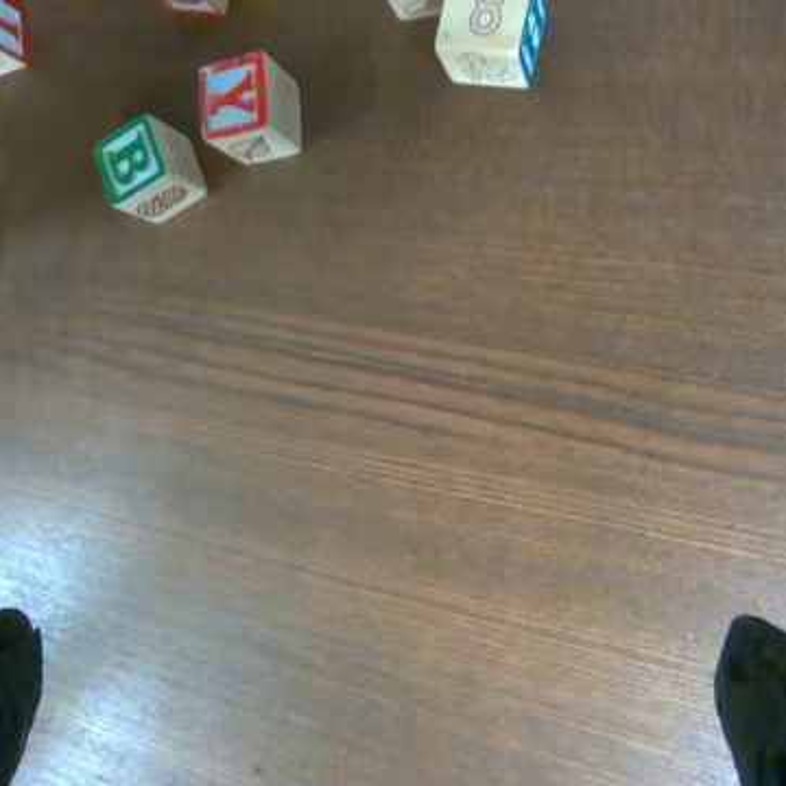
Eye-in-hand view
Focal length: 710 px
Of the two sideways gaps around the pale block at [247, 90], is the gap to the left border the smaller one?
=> yes
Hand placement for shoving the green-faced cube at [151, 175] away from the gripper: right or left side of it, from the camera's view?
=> right
